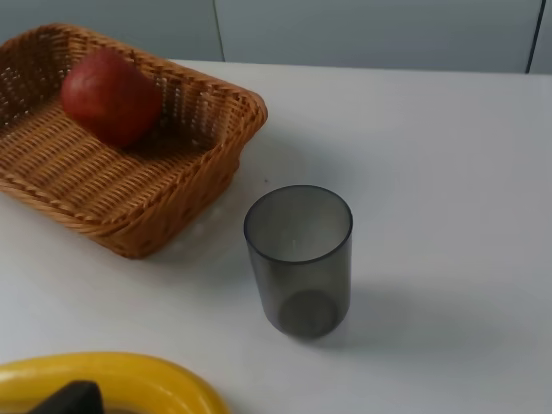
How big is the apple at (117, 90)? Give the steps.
Real span ≈ 6.9 cm
Edges: (85, 129), (137, 68)
Span in the image = √((137 - 85)² + (129 - 68)²) = 80 px
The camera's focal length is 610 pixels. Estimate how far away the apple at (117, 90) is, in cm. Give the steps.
Distance = focal length × real span / span in the image = 610 × 6.9 / 80 = 52.6 cm
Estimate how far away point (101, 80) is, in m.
0.505
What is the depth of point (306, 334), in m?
0.419
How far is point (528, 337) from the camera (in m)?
0.434
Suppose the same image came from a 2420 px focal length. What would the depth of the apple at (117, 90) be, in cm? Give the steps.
Distance = focal length × real span / span in the image = 2420 × 6.9 / 80 = 208.7 cm
